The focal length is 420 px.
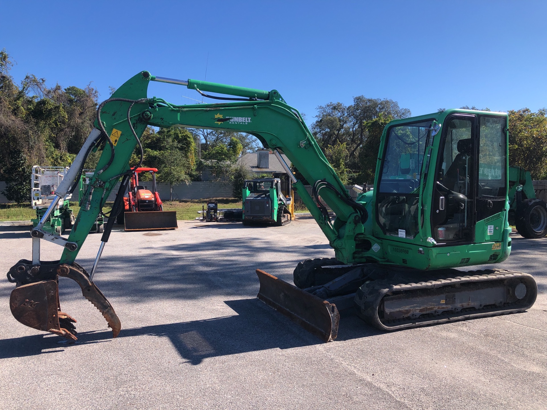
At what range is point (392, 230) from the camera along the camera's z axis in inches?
232

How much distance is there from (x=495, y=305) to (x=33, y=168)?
15980 millimetres

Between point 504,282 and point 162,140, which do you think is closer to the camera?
point 504,282

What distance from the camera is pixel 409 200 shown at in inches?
221

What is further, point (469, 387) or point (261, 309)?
point (261, 309)

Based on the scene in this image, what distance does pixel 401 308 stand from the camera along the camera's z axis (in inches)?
214

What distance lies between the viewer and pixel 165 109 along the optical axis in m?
5.41

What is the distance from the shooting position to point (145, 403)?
12.0ft

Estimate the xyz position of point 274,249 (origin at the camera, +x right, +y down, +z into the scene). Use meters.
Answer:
(0.04, 1.28, 12.20)

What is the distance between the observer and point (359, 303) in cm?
535

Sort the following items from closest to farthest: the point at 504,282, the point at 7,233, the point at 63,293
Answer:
the point at 504,282, the point at 63,293, the point at 7,233

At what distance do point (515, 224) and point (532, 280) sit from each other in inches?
344

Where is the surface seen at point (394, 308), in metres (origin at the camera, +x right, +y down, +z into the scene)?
(1.55, 1.32, 5.41)

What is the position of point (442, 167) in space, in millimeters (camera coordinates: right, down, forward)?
(2154, -479, 5406)

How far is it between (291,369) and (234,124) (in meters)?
3.15

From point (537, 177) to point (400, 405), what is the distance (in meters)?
25.8

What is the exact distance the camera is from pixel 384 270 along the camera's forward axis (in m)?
6.23

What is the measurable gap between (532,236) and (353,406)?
1258 cm

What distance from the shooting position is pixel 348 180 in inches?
1391

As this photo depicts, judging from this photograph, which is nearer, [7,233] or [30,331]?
[30,331]

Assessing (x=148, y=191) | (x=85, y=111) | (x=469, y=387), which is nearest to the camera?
(x=469, y=387)

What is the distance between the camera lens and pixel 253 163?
156 ft

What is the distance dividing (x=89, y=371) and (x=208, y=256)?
6.85 metres
